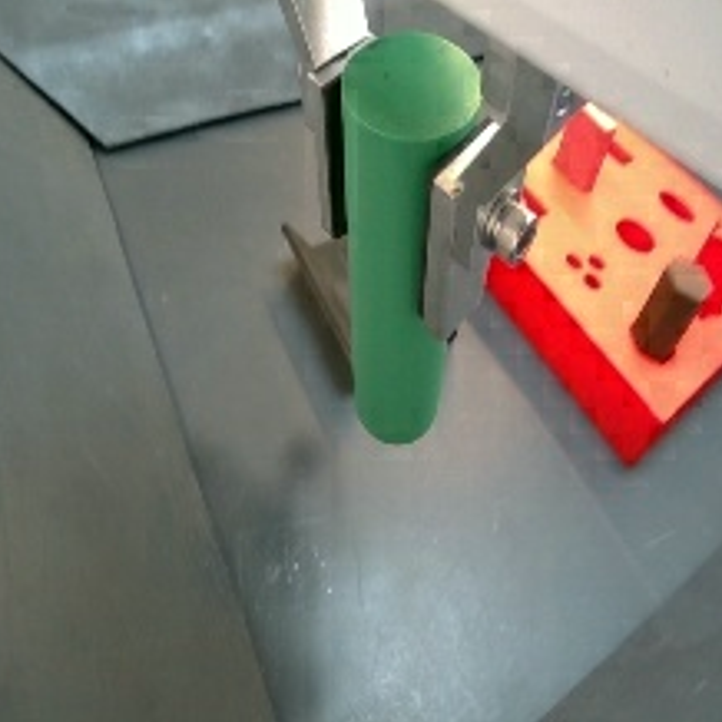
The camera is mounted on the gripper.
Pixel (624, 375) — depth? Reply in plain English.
Maybe 37.4 cm.

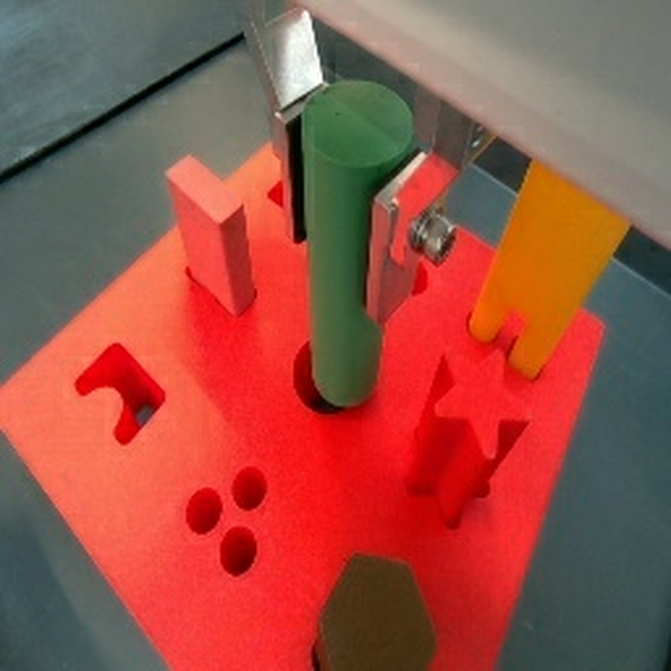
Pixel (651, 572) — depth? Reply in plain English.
Maybe 21.7 cm.

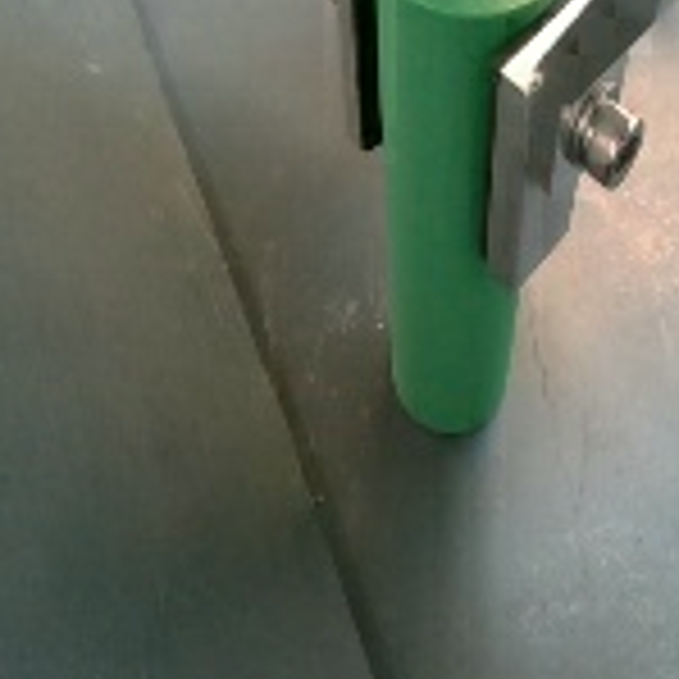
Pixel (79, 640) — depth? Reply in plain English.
Maybe 11.9 cm.

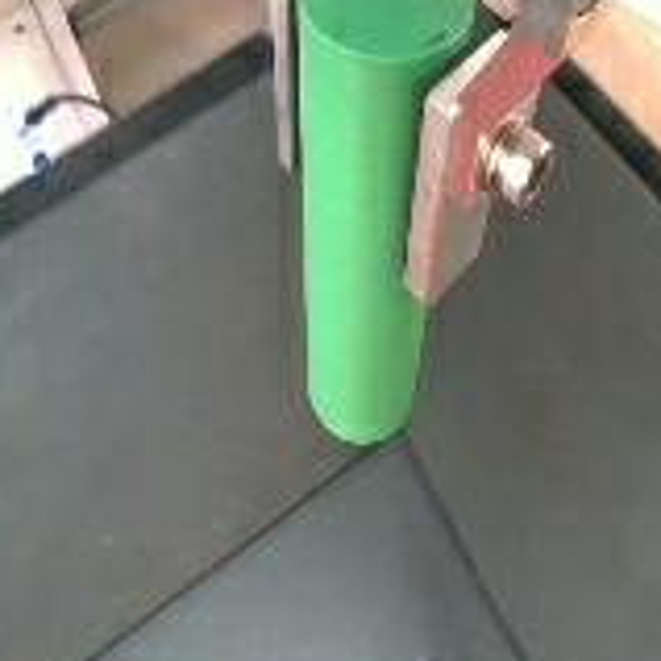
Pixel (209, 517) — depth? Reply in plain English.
Maybe 44.6 cm.

